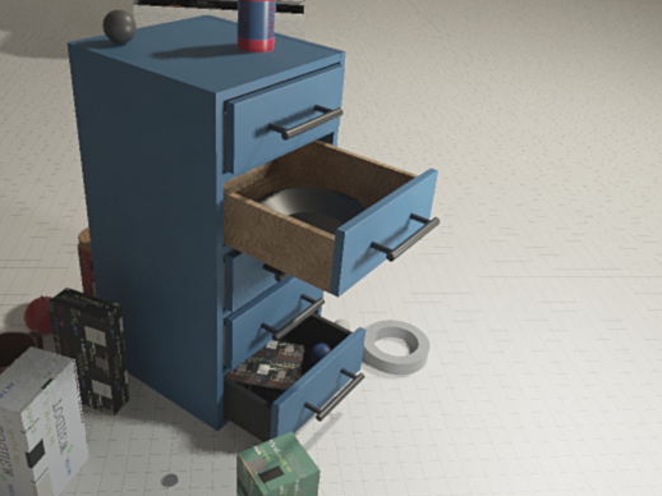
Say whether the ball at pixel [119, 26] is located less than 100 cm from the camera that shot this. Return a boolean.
True
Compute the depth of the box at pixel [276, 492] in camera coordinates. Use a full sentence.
The picture puts the box at pixel [276, 492] at a depth of 72.6 cm.
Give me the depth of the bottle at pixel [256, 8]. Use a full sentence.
Measured from the camera, the bottle at pixel [256, 8] is 81.0 cm away.
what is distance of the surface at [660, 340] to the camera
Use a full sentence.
Looking through the camera, the surface at [660, 340] is about 122.4 cm away.
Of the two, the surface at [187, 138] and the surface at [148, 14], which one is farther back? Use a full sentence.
Between the surface at [187, 138] and the surface at [148, 14], the object deeper in the scene is the surface at [148, 14].
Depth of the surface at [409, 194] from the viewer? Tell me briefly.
The depth of the surface at [409, 194] is 79.7 cm.
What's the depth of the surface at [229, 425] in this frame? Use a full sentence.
The estimated depth of the surface at [229, 425] from the camera is 96.8 cm.
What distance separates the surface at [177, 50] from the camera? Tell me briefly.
The camera depth at the surface at [177, 50] is 81.8 cm.
